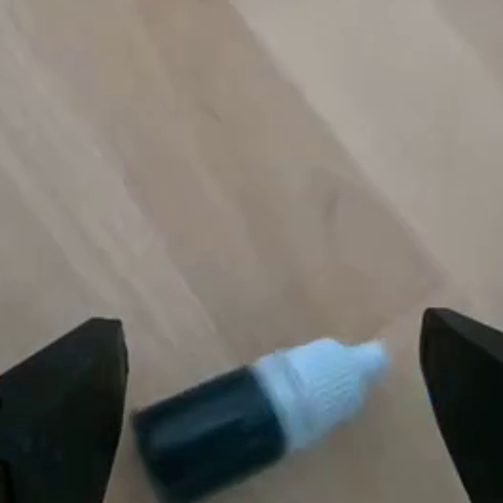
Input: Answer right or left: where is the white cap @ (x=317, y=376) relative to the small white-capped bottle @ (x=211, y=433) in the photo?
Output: right
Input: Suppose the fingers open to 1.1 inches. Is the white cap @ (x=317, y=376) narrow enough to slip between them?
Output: yes
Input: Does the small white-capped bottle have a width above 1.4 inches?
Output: no
